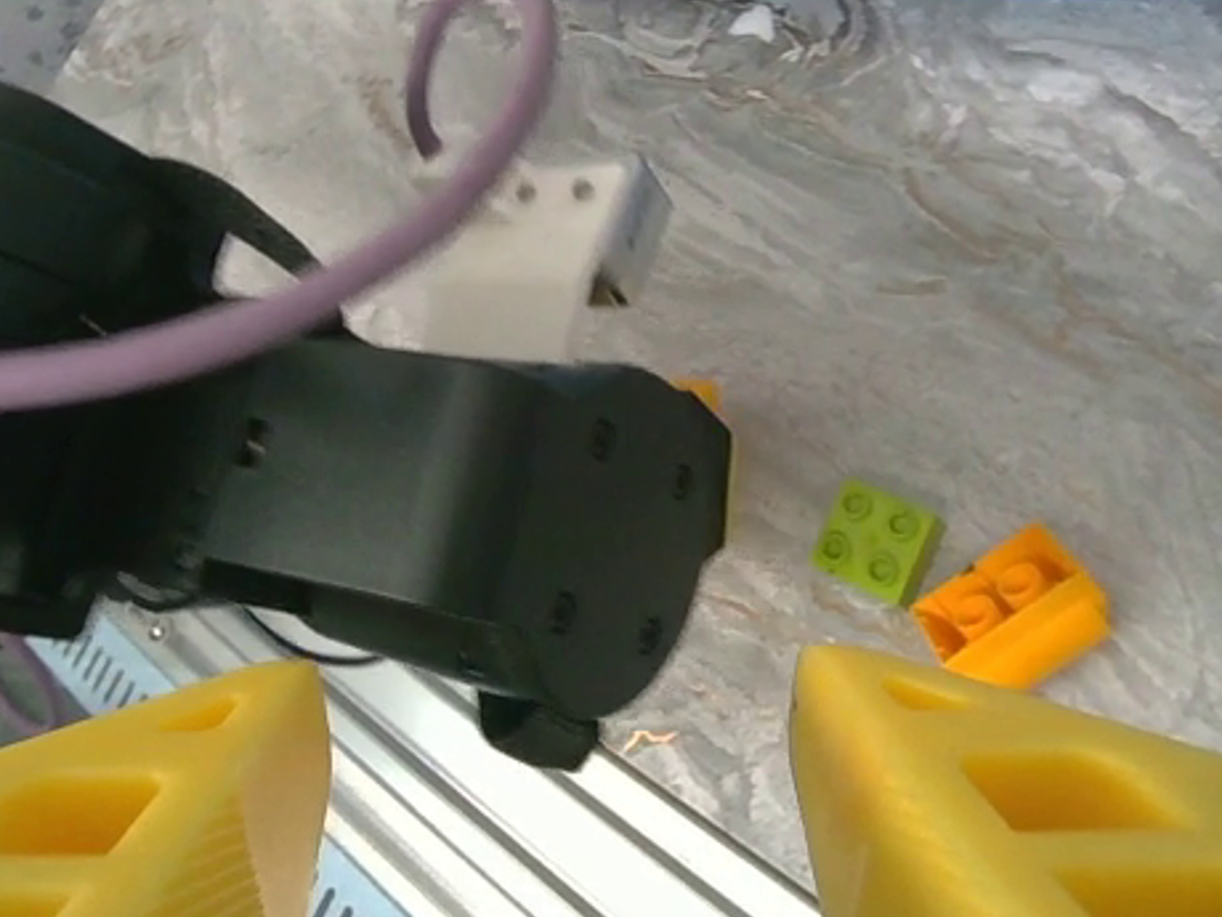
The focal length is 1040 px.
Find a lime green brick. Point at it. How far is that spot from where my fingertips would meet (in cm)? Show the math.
Where the fingertips would meet: pixel (557, 699), depth ≈ 9.3 cm
Lime green brick: pixel (875, 540), depth ≈ 33.1 cm
Ahead = object depth - fingertip depth = 33.1 - 9.3 = 23.8 cm
Right of the fingertips ≈ 10.4 cm
Down from the fingertips ≈ 3.9 cm
Straight-line distance = √(ahead² + right² + down²) = √(23.8² + 10.4² + 3.9²) = 26.3 cm
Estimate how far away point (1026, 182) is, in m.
0.369
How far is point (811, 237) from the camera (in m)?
0.404
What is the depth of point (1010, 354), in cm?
35.0
